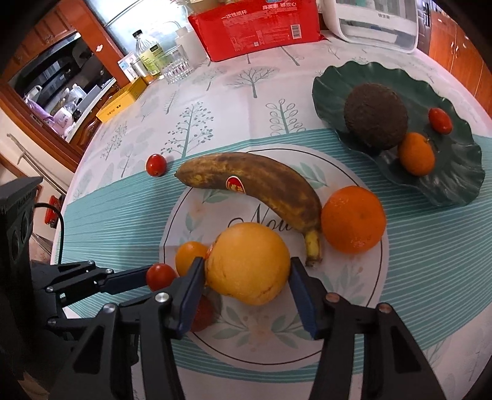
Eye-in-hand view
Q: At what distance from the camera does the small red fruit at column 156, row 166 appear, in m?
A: Roughly 0.20 metres.
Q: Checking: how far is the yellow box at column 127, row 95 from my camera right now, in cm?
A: About 39 centimetres.
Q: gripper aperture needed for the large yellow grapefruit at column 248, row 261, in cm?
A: It's about 5 centimetres across.
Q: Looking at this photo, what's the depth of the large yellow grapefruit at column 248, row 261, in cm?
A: It's roughly 10 centimetres from the lens.
